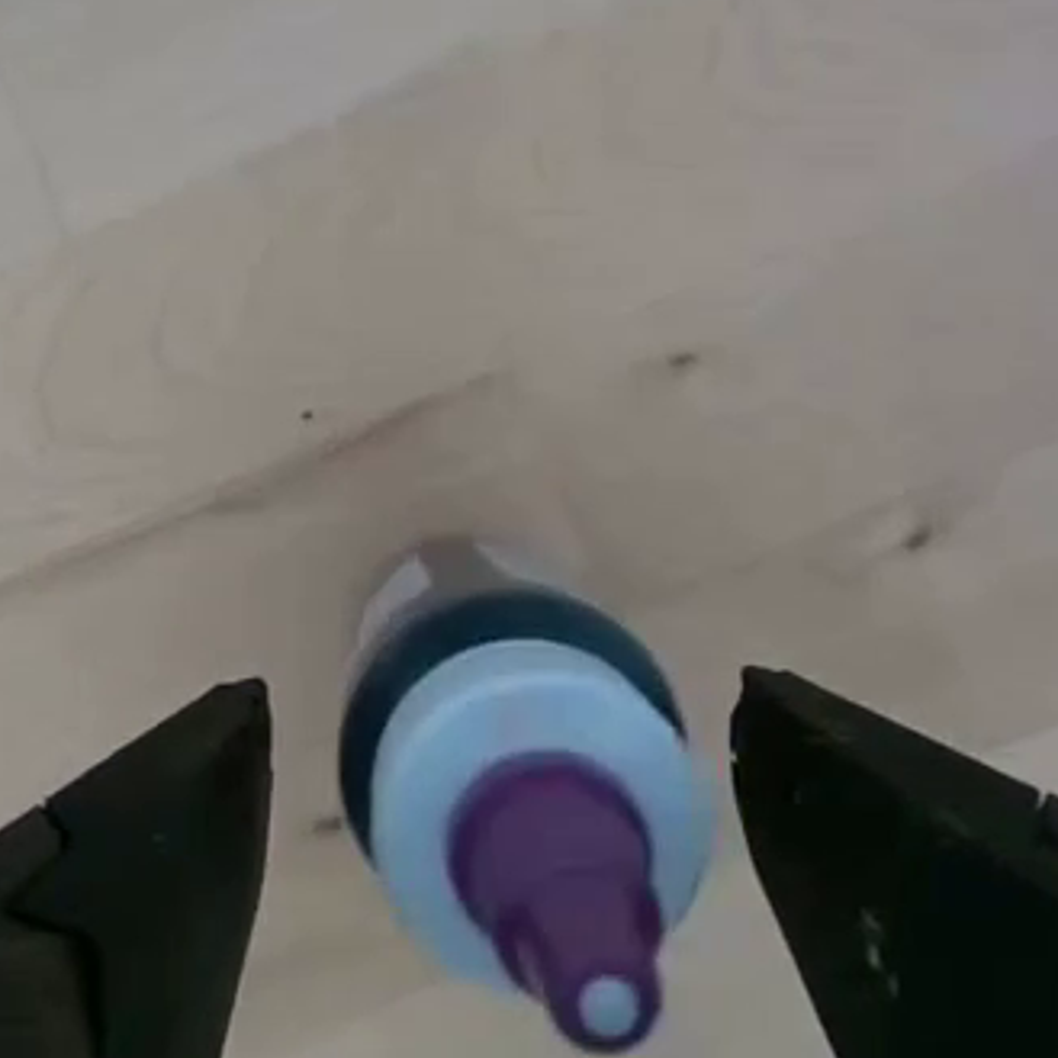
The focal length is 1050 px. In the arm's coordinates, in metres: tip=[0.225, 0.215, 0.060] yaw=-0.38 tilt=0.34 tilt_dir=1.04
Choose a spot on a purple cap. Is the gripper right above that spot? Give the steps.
Purple cap: pixel (551, 831)
Spot straight below the gripper: (494, 699)
Error right in the image: about -0.001 m
Error up in the image: about -0.004 m
Image right, in the arm's axes = (cos(yaw), sin(yaw)) = (cos(-0.38), sin(-0.38)) = (0.929, -0.371)
Image up, in the arm's axes = (-sin(yaw), cos(yaw)) = (0.371, 0.929)
Move = error right * image right + error up * image up = -0.001 * (0.929, -0.371) + (-0.004) * (0.371, 0.929) = (-0.002, -0.003) m
New position = tip + move = (0.225, 0.215) + (-0.002, -0.003) = (0.223, 0.212) m
Length of the move = sqrt((-0.002)^2 + (-0.003)^2) = 0.004 m
Lined up (within 0.02 m)? 0.004 < 0.02, so yes
